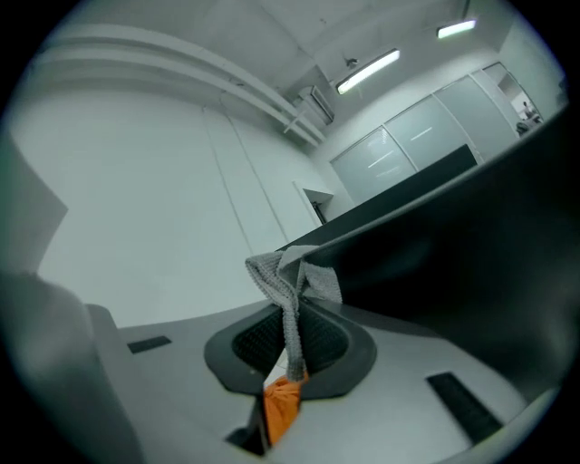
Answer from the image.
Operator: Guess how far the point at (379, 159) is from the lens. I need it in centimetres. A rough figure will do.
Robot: 192
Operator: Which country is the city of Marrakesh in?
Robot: Marrakesh is in Morocco.
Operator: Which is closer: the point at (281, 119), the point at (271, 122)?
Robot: point at (281, 119)
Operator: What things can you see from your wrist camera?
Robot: I can see a grey cloth, an orange-tipped gripper, a dark panel, white walls, ceiling lights, an air conditioner and glass partitions.
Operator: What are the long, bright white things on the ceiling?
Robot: They are ceiling lights.
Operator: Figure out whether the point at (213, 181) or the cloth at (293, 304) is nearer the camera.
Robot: cloth at (293, 304)
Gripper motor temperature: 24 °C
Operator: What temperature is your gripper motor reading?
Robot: My gripper motor is reading 24 °C.
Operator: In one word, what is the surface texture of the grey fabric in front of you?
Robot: Woven
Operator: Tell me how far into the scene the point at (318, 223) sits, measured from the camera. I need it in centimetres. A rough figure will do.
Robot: 141
